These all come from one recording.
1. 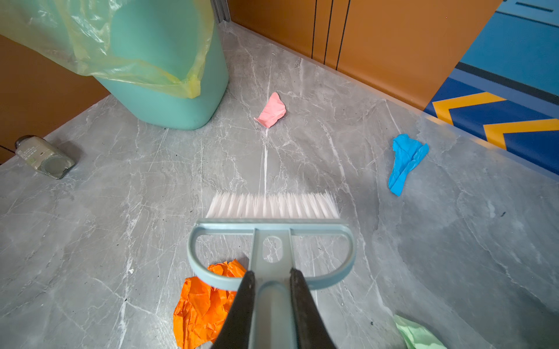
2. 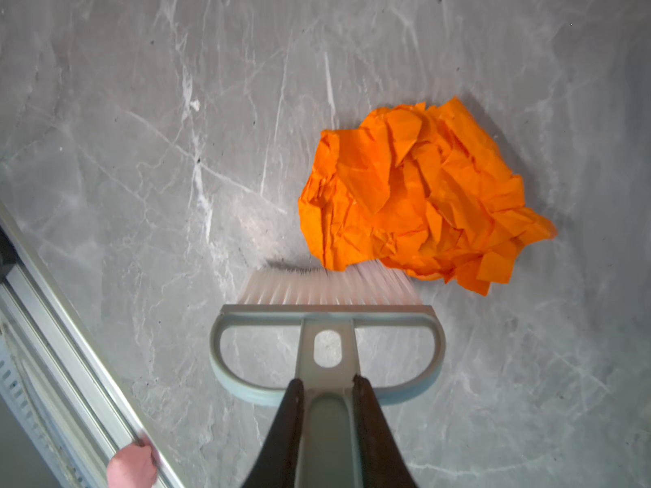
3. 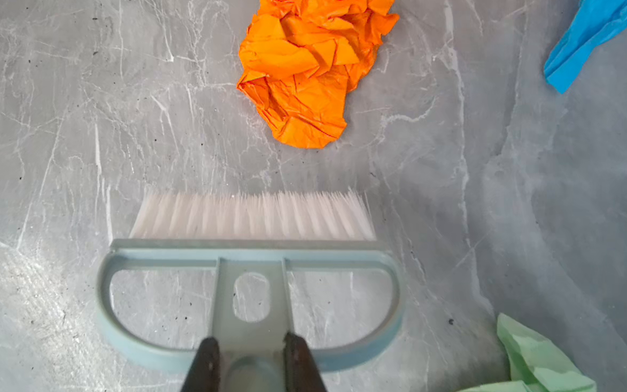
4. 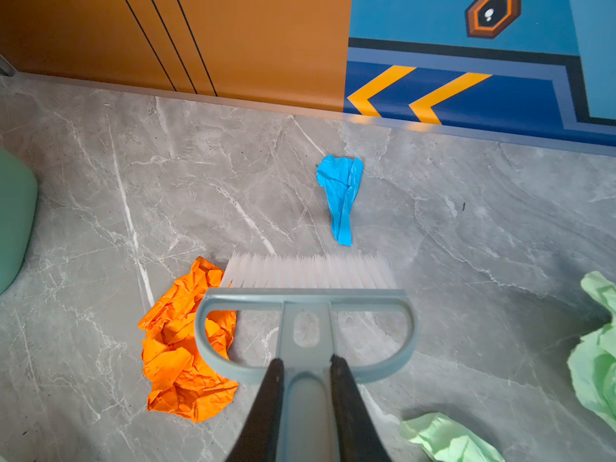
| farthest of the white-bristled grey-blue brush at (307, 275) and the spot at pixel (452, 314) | spot at pixel (452, 314) |
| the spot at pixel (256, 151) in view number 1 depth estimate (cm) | 36 |
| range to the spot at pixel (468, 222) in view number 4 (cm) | 28 |
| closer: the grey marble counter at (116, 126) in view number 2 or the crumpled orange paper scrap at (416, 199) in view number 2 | crumpled orange paper scrap |
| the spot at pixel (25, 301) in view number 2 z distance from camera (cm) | 25 |
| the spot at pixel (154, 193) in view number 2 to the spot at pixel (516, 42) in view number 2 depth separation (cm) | 7 |
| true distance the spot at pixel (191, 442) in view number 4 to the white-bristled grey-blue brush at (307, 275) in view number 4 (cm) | 19 |
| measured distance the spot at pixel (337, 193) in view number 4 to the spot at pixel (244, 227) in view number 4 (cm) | 11 |
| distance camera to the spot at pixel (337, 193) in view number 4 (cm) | 29 |
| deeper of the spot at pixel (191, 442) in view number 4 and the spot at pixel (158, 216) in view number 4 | spot at pixel (158, 216) in view number 4 |
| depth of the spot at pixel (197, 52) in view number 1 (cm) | 28 |
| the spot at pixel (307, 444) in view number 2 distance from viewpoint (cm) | 7 |
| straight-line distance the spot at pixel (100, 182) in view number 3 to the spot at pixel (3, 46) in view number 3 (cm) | 12 |
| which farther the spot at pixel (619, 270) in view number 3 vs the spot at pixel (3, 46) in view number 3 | spot at pixel (619, 270) in view number 3 |
